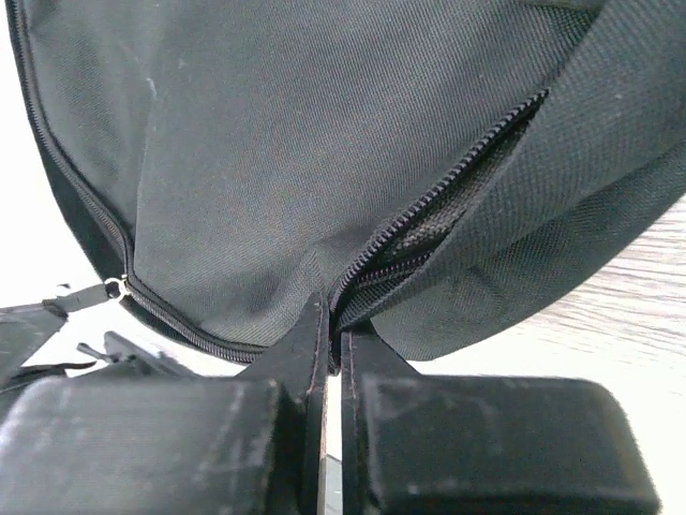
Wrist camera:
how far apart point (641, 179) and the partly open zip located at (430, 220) roughly 6 cm
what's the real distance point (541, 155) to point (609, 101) roughly 2 cm
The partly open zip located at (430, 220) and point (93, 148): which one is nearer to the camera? the partly open zip located at (430, 220)
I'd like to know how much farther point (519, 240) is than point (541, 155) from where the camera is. roughly 2 cm
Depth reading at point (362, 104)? roughly 16 cm
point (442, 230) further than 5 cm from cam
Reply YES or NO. YES
